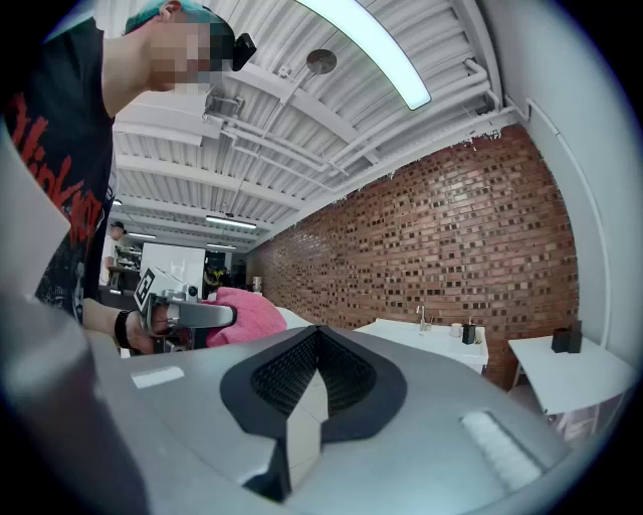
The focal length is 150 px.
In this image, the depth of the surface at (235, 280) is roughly 398.2 cm.
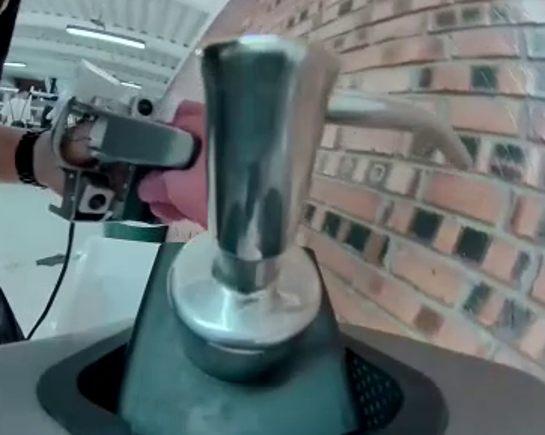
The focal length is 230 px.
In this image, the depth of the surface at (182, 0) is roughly 171.3 cm.
